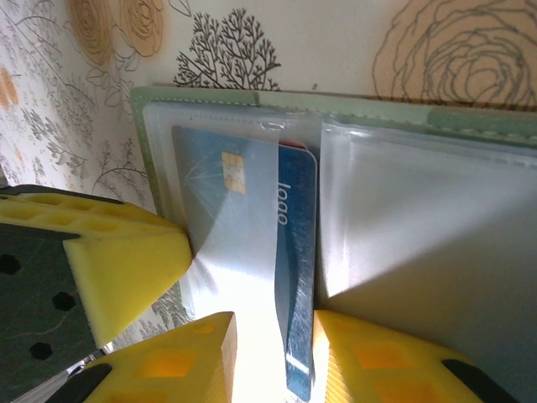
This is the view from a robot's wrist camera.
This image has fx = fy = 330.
What three-part shift, in the hand's frame, reaches the red card @ <295, 144>? I need it in inches. Answer in JSON. Use signs: + is right and up and forward.
=> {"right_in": 0.2, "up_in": 2.0, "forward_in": 0.3}
How far in front of the end effector tip, along its axis, is the thin blue plastic credit card @ <295, 252>? I need it in inches. Answer in JSON.
=> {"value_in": 0.2}
What horizontal-and-vertical displacement aligns the gripper with the thin blue plastic credit card @ <295, 252>? I need it in inches. Answer in JSON. Use signs: + is right and up.
=> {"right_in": 0.2, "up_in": 0.9}
